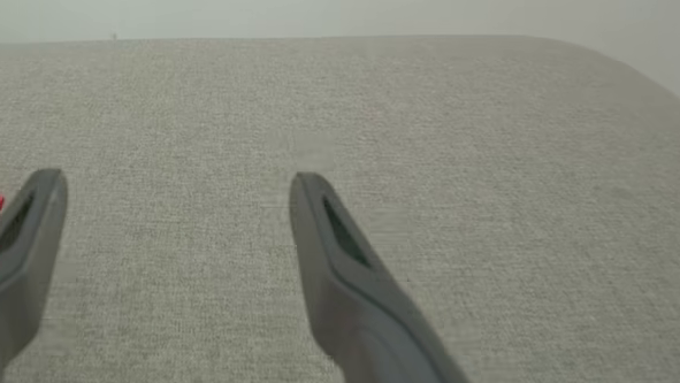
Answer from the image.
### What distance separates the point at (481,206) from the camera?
28.6 centimetres or so.

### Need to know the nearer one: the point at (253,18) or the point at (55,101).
It looks like the point at (55,101) is nearer.

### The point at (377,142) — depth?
The depth is 31.4 centimetres.

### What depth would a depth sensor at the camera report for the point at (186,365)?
Close to 19.3 centimetres.

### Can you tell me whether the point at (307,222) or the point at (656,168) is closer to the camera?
That would be the point at (307,222).

